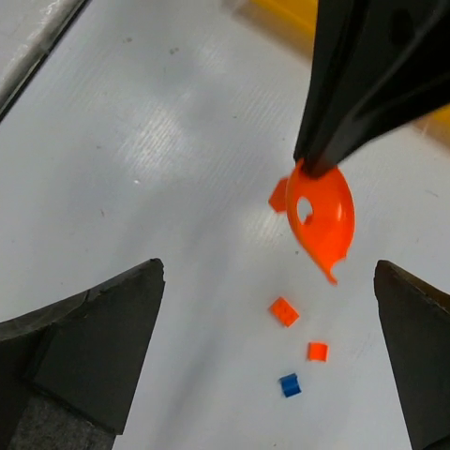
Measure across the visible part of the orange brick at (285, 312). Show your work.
True span ≈ 2.6 cm
Endpoints: (275, 302), (294, 321)
Span in pixels = sqrt((294 - 275)^2 + (321 - 302)^2) = 27 px
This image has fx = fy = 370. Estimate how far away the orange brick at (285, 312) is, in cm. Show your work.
Distance = focal length * true span / span in pixels = 370 * 2.6 / 27 = 35.6 cm
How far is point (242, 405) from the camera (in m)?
0.334
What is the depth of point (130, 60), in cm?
33.6
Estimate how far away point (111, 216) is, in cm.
32.3
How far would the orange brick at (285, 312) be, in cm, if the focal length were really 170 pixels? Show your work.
Distance = focal length * true span / span in pixels = 170 * 2.6 / 27 = 16.4 cm
